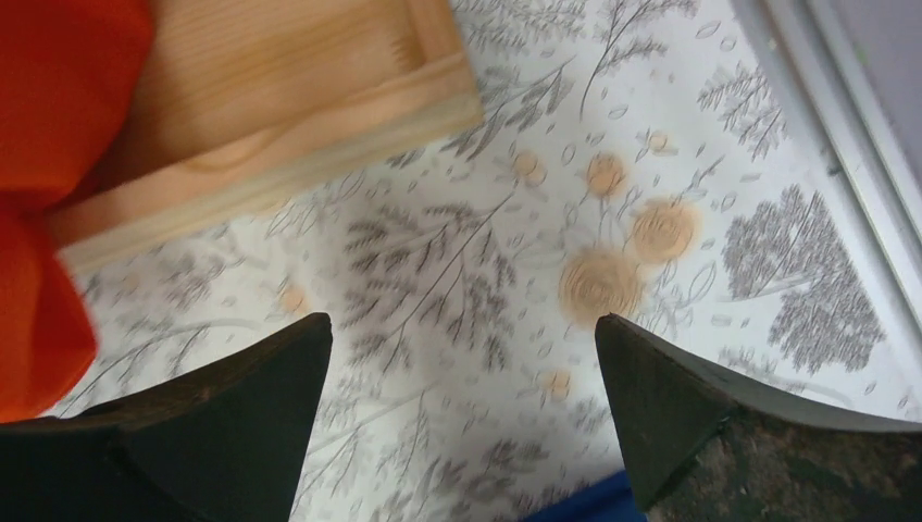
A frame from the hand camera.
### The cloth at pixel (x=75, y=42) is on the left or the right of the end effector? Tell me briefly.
Left, as far as I can tell.

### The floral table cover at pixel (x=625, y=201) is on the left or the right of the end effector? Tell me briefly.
Right, as far as I can tell.

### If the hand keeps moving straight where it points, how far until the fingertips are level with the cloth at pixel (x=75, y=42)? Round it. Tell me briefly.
10 cm from the fingertips.

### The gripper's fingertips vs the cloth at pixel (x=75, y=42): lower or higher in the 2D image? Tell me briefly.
The gripper's fingertips are lower in the 2D image.

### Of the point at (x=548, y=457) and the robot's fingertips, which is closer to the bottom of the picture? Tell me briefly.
The point at (x=548, y=457) is nearer the bottom of the picture than the robot's fingertips.

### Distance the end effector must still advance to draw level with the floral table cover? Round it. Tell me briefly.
Looks like 9 cm.

